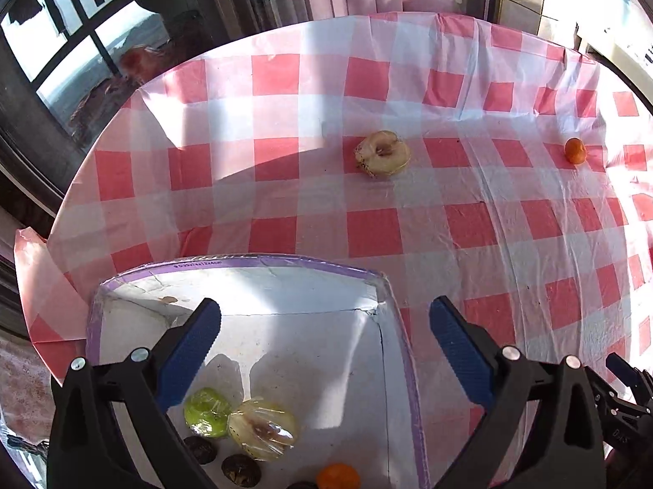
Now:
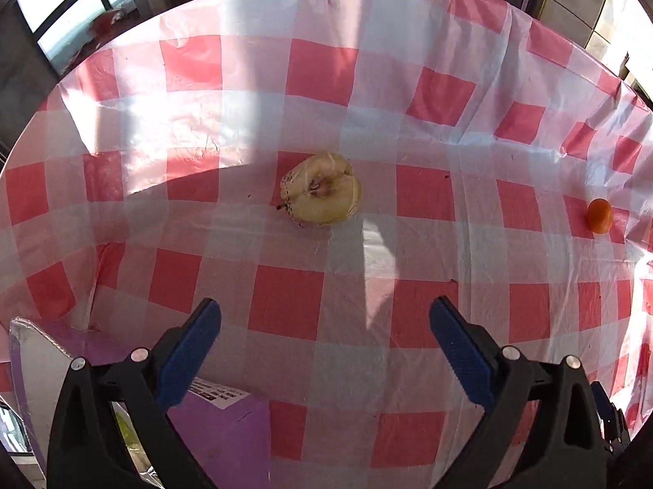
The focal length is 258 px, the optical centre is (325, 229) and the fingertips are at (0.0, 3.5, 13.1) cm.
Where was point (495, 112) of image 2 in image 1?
[479, 93]
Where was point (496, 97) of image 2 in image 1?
[478, 82]
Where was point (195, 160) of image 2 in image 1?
[279, 147]
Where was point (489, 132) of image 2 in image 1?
[479, 108]
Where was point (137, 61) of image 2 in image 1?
[228, 71]
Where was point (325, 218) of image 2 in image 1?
[393, 168]
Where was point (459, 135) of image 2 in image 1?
[459, 113]
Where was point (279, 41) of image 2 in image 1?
[340, 59]
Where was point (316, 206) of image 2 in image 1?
[385, 161]
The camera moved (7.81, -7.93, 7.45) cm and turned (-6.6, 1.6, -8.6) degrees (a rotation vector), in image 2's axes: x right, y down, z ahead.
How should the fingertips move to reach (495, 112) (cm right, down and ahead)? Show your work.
In image 1: (479, 93)
Lens distortion: too large to triangulate
Depth by eye ≈ 19.8 cm
Right of the camera ≈ 17.0 cm
Down from the camera ≈ -11.7 cm
From the fingertips = (right, down, depth) - fingertips = (17.0, -11.7, 19.8) - (0.0, 3.5, 13.1) = (17.0, -15.2, 6.7) cm
Would closing now pinch that exact spot? no
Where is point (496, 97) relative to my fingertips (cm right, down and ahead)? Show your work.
In image 1: (478, 82)
Lens distortion: too large to triangulate
Depth by eye ≈ 18.2 cm
Right of the camera ≈ 16.3 cm
Down from the camera ≈ -12.6 cm
From the fingertips = (right, down, depth) - fingertips = (16.3, -12.6, 18.2) - (0.0, 3.5, 13.1) = (16.3, -16.1, 5.1) cm
Would closing now pinch that exact spot? no
